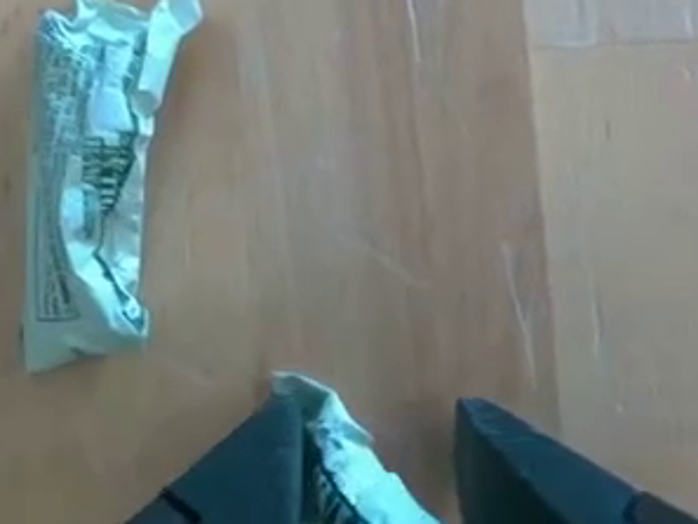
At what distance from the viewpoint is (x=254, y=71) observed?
110 mm

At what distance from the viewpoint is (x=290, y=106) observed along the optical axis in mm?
110

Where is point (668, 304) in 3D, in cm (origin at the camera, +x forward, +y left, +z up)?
(10.9, -4.5, -0.6)

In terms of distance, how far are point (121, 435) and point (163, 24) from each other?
5.6 centimetres

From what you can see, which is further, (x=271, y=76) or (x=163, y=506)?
(x=271, y=76)

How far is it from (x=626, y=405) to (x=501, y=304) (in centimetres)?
2.2

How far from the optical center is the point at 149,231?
0.106m

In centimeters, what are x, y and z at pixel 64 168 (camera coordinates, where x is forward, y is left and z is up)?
(9.6, 3.6, 1.2)

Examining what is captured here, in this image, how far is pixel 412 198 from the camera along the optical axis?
109 millimetres

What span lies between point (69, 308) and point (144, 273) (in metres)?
0.012

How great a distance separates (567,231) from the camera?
0.109 m

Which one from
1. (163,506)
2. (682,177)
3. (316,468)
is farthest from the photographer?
(682,177)

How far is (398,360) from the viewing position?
0.346ft

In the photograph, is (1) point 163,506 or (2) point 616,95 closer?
(1) point 163,506

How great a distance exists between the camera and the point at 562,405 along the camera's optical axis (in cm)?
10.6

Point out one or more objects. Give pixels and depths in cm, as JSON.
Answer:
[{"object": "wooden table", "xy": [680, 196], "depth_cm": 11.1}]

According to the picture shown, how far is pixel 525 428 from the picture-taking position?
96mm
